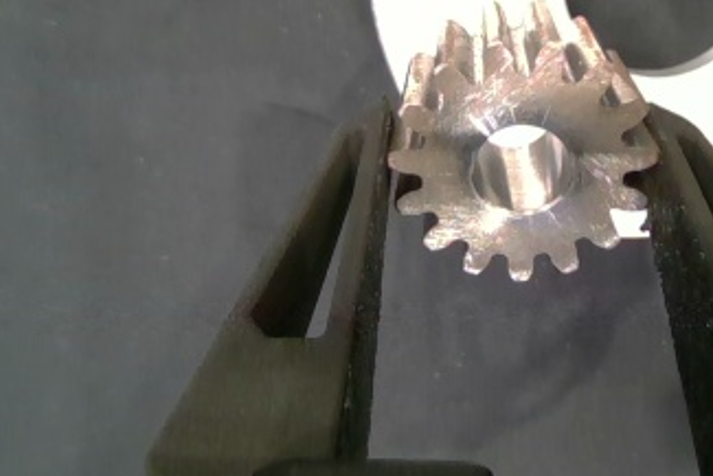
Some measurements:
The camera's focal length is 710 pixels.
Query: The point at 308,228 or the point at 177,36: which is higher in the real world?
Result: point at 308,228
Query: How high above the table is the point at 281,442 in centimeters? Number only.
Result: 12.0
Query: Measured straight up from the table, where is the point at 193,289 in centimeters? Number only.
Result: 0.0
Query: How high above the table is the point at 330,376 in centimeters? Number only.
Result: 11.4
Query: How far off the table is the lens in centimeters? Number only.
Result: 17.4
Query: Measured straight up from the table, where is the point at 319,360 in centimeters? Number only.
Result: 11.1
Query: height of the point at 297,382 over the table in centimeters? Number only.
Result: 11.4
